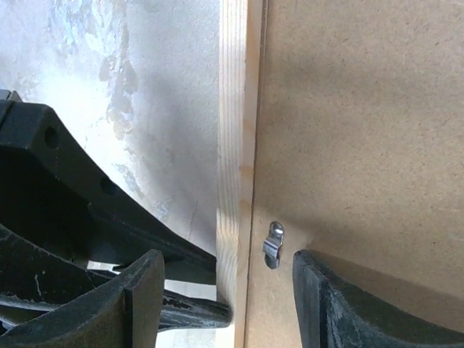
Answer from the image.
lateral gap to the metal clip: right by 2 cm
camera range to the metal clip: 16 cm
